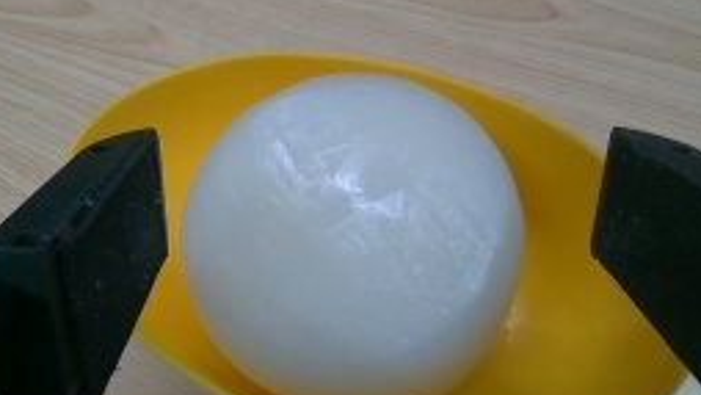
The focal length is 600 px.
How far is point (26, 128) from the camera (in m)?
0.210
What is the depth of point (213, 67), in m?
0.142
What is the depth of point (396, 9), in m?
0.215
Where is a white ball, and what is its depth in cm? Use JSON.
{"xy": [354, 233], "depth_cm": 10.2}
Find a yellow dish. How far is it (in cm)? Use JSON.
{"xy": [580, 371], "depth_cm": 10.8}
